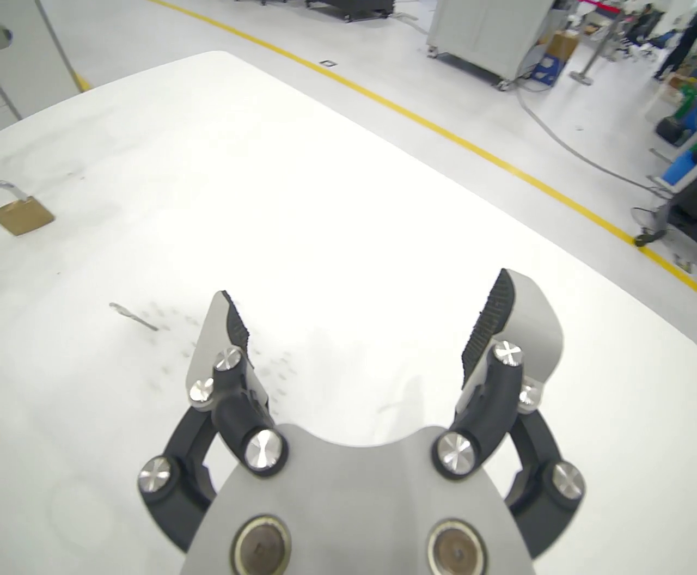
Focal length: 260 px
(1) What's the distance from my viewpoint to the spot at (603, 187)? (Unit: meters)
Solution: 1.71 meters from the camera.
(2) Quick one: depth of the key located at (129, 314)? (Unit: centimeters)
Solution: 21 centimeters from the camera.
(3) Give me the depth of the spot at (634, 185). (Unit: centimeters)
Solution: Roughly 180 centimeters.
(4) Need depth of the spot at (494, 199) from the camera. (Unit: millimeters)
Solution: Depth: 1490 millimeters.
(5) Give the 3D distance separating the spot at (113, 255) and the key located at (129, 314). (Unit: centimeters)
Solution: I'd say 8 centimeters.
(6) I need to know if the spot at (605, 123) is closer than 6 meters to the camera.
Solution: yes
